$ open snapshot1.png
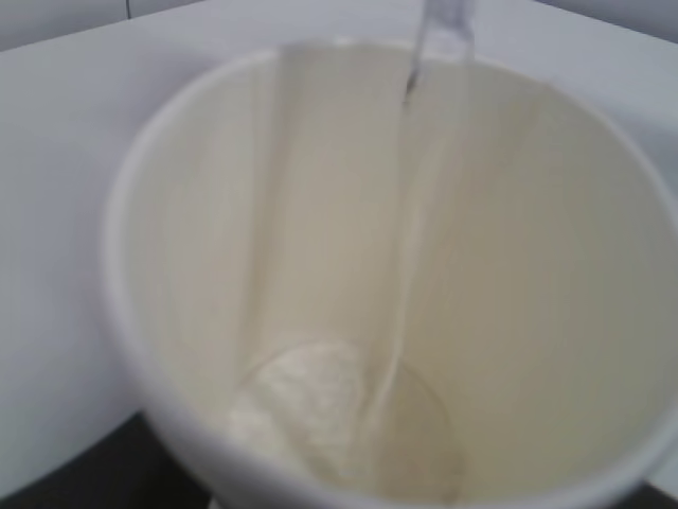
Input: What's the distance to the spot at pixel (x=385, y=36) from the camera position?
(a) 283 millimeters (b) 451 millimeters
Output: b
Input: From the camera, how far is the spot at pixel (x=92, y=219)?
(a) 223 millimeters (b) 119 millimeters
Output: a
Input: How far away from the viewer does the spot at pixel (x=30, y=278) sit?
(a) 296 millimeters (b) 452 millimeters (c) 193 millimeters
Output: c
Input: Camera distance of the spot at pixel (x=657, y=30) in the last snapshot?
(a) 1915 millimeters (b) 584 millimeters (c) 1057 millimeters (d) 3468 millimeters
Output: b
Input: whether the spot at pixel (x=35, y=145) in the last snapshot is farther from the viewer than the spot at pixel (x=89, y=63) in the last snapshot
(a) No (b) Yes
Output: a
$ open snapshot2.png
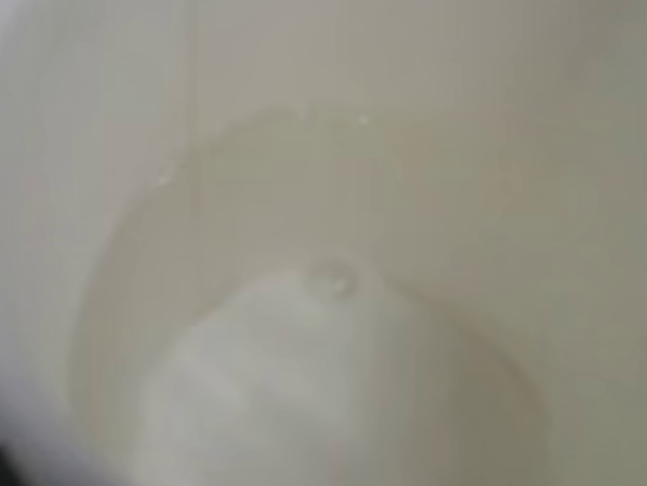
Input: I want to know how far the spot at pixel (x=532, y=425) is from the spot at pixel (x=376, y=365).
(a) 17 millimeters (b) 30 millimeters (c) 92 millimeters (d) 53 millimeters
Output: b
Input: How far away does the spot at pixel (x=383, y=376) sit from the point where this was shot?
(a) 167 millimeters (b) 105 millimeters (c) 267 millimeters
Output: a
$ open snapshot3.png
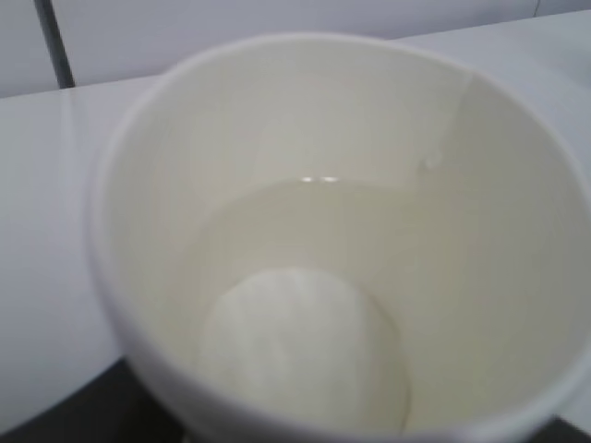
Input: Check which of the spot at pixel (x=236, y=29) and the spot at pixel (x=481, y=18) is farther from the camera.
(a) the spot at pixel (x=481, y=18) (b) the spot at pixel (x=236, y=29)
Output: a
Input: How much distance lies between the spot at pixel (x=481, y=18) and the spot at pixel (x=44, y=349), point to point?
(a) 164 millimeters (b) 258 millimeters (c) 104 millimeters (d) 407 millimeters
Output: d
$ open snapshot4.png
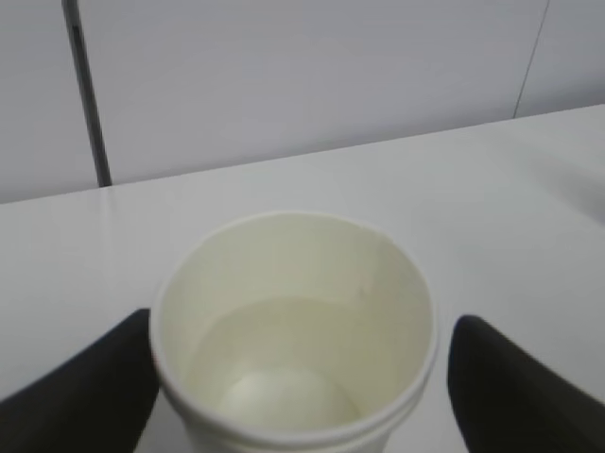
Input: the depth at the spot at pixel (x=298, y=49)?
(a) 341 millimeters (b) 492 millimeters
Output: a
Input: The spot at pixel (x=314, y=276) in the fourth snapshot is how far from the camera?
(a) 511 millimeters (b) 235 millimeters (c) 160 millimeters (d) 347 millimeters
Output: c
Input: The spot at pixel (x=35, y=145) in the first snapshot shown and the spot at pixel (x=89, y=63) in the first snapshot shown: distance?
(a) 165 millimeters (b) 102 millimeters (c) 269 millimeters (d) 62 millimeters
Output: b
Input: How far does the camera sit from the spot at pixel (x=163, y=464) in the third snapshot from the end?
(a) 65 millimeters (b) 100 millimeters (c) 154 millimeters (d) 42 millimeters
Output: c
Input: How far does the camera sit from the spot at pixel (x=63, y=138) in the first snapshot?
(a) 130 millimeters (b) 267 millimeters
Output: b
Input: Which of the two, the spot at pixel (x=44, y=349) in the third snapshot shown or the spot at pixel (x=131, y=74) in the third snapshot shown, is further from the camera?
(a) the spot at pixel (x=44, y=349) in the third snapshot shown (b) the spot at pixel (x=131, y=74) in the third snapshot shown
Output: b
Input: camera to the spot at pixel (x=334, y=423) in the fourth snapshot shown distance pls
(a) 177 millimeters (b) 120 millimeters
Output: a
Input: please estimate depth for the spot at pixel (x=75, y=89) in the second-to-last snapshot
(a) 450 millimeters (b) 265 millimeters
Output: b
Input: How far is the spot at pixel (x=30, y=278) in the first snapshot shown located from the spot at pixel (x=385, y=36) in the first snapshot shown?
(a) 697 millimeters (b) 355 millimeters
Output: b
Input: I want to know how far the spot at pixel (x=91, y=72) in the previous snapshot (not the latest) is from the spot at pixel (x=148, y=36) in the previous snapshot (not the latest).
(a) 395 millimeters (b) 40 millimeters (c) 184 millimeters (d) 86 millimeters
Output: b
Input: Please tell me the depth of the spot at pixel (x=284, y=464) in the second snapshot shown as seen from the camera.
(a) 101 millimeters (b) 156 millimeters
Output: b
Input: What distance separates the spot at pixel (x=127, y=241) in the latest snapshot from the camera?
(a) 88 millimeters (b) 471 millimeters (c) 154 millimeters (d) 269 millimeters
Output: d
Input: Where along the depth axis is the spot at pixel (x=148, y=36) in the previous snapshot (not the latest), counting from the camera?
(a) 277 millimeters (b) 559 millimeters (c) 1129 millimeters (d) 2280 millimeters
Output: a
